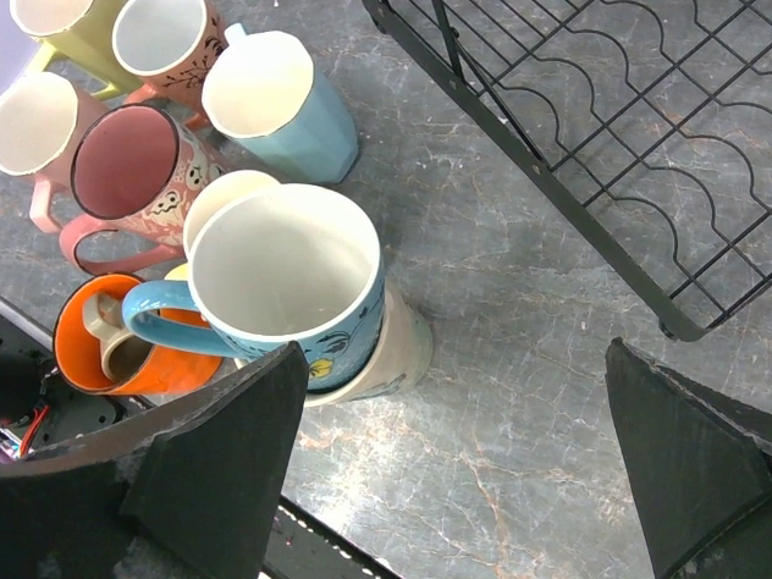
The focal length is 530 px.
Dragging a cursor across the photo from the right edge to the left edge, which would it pass first, the blue cup at (274, 104) or the pink cup at (144, 165)?
=> the blue cup
In a left-right mirrored copy of the photo, which side of the pink cup at (144, 165) is the blue cup at (274, 104) on, right or left?
=> left
Someone sees this photo reflected in a mirror. Which half, right or left, should they look at to find the orange cup at (176, 371)?
=> right
Viewed upside down, would the blue cup at (274, 104) look higher in the photo than the orange cup at (176, 371)?
=> no
If this photo were turned upside down, which would then appear lower in it: the orange cup at (176, 371) or the pink cup at (144, 165)?
=> the pink cup
